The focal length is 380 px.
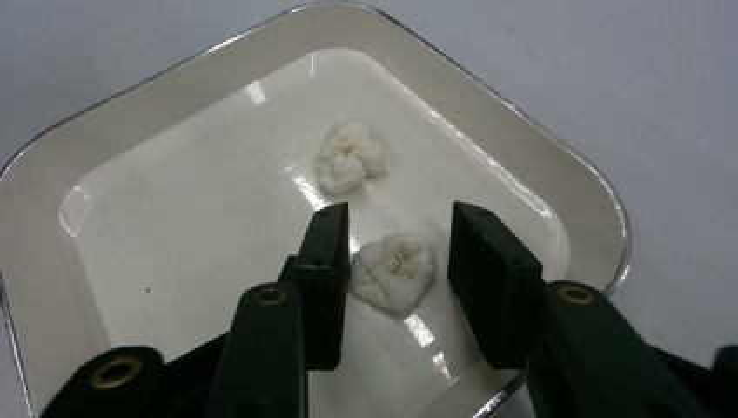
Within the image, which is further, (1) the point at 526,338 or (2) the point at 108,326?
(2) the point at 108,326

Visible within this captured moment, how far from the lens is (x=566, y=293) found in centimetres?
6.5

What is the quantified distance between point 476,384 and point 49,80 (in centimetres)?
21.5

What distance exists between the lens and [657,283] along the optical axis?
108 mm

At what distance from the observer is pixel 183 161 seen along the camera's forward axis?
140 mm

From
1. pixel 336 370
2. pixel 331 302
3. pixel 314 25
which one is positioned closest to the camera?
pixel 331 302

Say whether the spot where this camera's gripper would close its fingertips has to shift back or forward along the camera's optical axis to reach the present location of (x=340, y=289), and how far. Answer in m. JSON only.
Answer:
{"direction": "back", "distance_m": 0.036}

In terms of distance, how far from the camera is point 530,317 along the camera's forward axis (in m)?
0.068

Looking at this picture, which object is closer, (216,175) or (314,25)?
(216,175)

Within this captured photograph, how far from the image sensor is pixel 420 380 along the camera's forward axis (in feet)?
0.316

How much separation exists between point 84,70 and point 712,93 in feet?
0.868

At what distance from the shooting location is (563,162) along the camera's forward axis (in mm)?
111

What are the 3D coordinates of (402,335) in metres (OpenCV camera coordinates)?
(0.009, 0.034, 0.102)

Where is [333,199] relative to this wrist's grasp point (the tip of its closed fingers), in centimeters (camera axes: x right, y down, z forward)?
(-2.0, -1.0, 1.3)

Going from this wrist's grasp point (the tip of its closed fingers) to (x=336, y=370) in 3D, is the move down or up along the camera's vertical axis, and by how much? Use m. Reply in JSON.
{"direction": "down", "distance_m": 0.036}

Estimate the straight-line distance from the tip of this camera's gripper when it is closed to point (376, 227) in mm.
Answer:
9

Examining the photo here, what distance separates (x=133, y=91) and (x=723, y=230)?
20.1cm

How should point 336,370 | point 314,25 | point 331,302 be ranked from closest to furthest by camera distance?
point 331,302 → point 336,370 → point 314,25

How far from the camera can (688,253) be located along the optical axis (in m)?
0.112

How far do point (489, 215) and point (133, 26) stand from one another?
0.665ft

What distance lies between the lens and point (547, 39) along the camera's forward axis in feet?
0.537

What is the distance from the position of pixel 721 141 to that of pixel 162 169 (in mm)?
199

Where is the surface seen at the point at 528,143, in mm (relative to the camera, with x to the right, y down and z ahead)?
(50, -20, 118)

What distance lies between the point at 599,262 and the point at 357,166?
72 millimetres

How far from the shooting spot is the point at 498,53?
0.161 m

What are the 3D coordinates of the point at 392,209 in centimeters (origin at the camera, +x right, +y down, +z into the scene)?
(0.8, 0.0, 12.2)

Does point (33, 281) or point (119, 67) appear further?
point (119, 67)
